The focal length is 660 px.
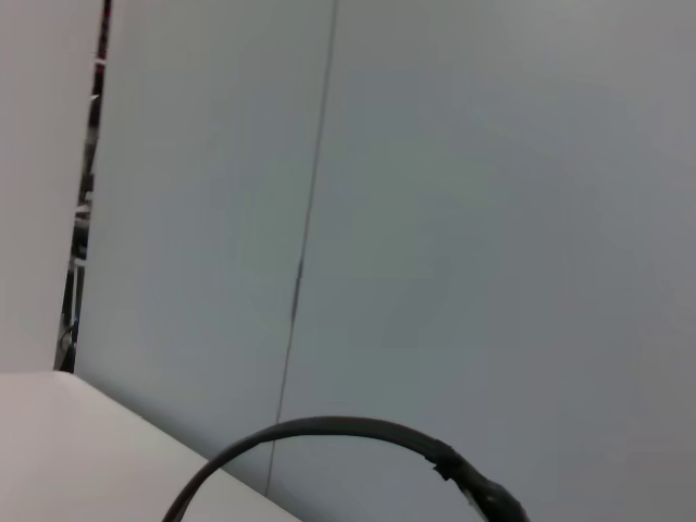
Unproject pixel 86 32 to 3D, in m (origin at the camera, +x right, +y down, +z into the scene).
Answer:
(-0.306, -0.263, 0.757)

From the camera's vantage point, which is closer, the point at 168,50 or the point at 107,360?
the point at 168,50

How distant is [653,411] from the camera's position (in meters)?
0.367

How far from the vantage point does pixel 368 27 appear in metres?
0.517

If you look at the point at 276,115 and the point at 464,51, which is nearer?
the point at 464,51

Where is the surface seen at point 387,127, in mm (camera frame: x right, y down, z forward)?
(25, -103, 502)

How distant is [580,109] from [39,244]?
63.1 cm

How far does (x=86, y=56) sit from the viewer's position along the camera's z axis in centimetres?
76.4

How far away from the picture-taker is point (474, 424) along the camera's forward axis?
443mm

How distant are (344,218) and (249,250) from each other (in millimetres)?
125

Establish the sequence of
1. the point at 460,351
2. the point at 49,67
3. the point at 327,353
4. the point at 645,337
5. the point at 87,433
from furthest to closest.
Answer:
the point at 49,67
the point at 87,433
the point at 327,353
the point at 460,351
the point at 645,337

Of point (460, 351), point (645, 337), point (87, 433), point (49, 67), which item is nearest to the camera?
point (645, 337)

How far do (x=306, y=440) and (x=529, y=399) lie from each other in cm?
21.4

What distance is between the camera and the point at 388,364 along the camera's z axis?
0.496m

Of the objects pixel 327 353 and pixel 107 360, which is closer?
pixel 327 353

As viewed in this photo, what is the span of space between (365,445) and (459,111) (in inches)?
10.19

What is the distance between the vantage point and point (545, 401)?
40.9 centimetres

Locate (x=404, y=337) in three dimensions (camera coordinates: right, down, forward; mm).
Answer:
(36, 56, 487)

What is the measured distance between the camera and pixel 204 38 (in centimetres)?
66.2

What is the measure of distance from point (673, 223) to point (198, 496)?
1.370 feet

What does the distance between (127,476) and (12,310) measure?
0.314m

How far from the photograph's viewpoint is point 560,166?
0.407m

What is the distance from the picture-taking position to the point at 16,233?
0.754 m
